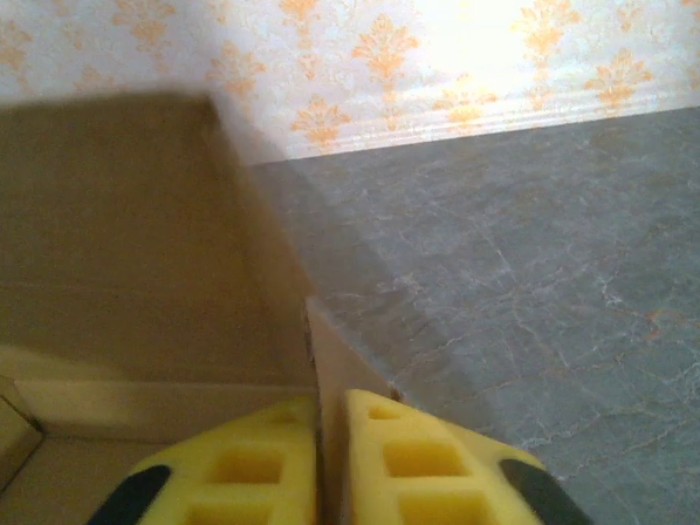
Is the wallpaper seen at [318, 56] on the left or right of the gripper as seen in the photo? left
